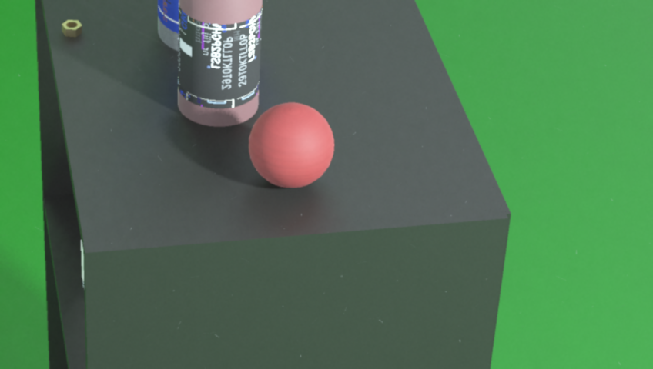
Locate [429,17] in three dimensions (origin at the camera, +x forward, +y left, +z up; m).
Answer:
(2.936, -0.150, 0.244)

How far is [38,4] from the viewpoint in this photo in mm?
1612

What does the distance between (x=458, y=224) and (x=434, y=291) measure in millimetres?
58

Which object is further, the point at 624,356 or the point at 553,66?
the point at 553,66

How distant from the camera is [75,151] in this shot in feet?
4.492

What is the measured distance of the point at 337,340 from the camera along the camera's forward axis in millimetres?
1367

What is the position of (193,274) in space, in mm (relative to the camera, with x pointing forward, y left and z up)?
(1308, 86, -58)

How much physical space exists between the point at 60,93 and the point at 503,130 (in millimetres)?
1354

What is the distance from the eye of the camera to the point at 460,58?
2.849 m

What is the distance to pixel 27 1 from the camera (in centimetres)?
291.2

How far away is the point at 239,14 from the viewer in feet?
4.438

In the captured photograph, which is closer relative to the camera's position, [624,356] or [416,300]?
[416,300]

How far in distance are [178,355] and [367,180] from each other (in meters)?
0.173

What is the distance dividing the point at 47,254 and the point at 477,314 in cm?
51.8

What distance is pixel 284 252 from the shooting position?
131.2 cm

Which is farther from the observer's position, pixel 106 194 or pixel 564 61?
pixel 564 61

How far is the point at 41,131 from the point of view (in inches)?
66.32
